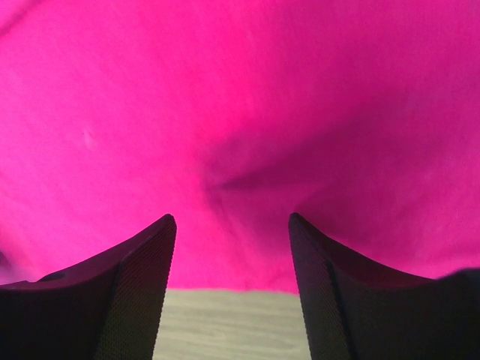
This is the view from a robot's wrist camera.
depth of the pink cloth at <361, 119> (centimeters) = 11.6
